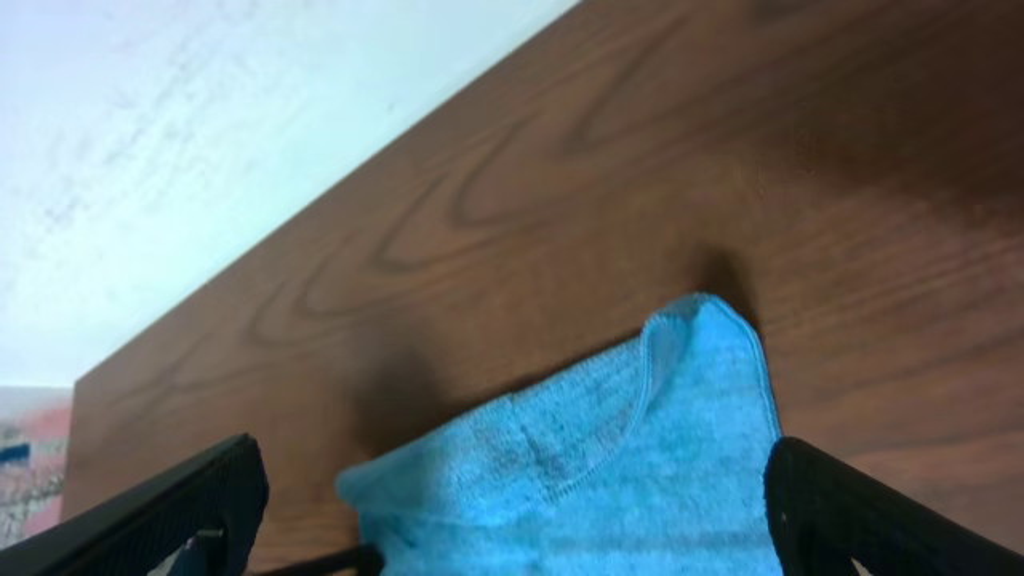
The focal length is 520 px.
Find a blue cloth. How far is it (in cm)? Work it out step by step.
Location: (592, 477)
Endpoints: (426, 435), (778, 435)
Apparent size = 778 − 426 = 352 px
Actual size ≈ 21.0 cm
Distance from the camera = focal length × actual size ÷ apparent size = 520 × 21.0 ÷ 352 = 31.0 cm
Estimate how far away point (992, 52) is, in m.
0.23
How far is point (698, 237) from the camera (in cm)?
28.6
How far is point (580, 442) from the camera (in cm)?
29.4
